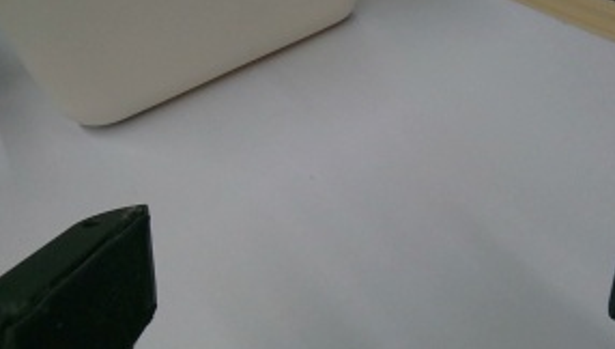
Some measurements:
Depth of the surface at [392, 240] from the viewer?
23 cm

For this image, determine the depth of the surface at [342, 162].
28 cm

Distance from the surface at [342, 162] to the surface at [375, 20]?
17 cm

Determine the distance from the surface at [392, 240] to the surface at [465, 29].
21 cm

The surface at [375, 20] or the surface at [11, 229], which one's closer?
the surface at [11, 229]

